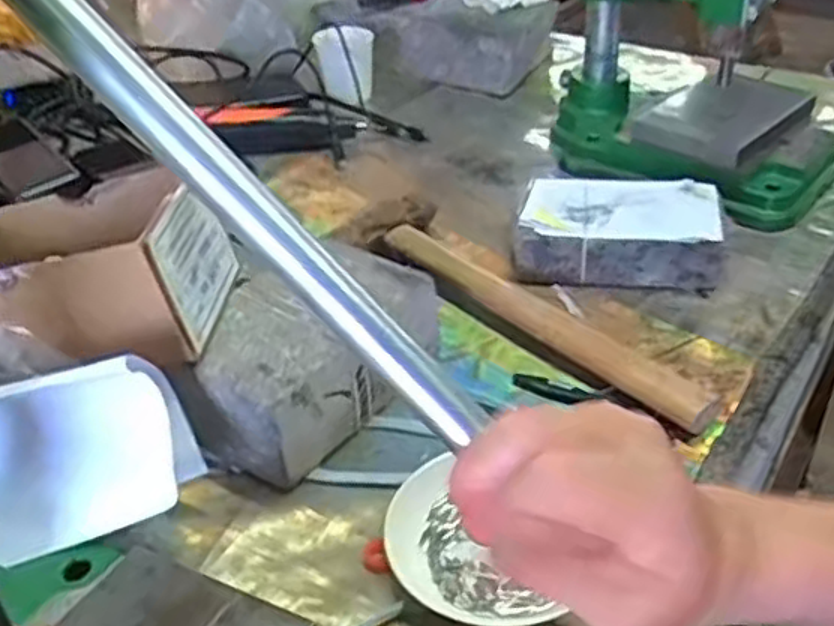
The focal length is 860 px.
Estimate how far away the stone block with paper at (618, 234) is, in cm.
66.0
